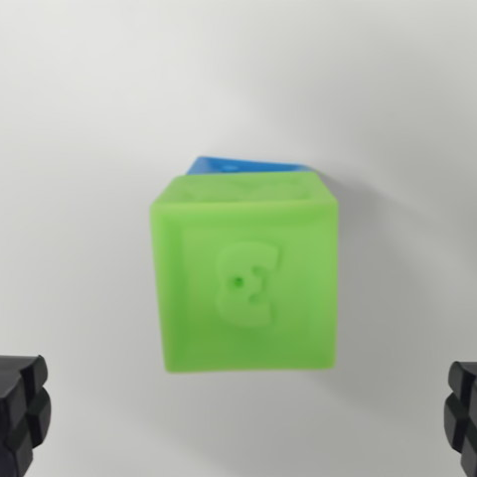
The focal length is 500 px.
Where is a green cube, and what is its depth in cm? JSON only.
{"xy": [244, 242], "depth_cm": 14.7}
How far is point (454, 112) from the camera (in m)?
0.235
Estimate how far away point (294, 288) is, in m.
0.153
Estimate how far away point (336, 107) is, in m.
0.234
